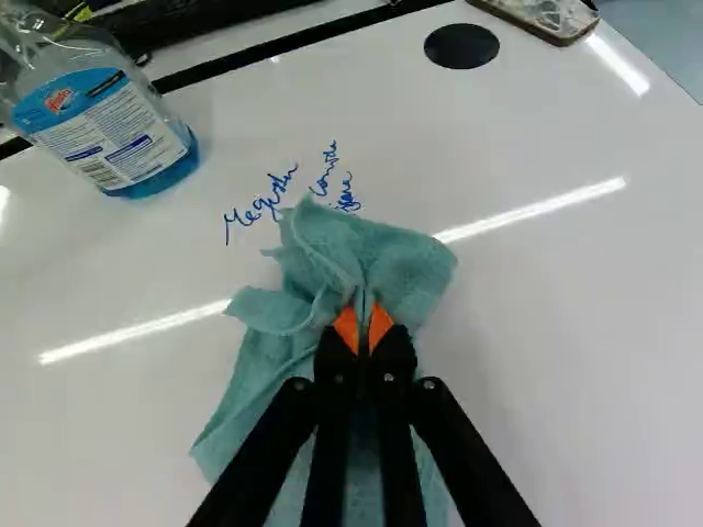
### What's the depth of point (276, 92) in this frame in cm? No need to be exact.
33

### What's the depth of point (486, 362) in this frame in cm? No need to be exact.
20

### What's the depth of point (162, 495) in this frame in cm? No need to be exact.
19

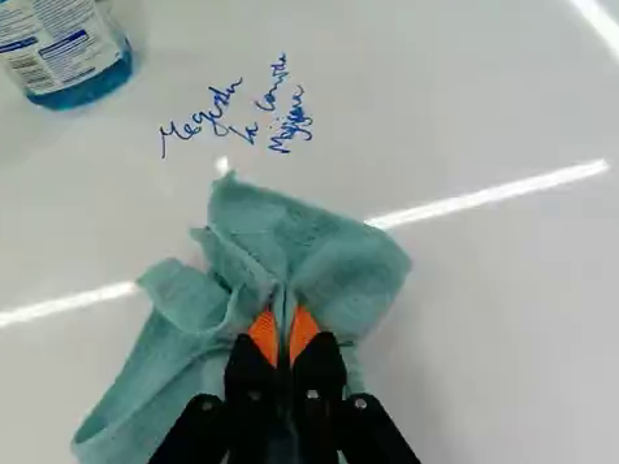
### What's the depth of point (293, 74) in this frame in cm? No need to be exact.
32

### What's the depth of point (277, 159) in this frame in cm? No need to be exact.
27

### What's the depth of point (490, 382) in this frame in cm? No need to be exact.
19

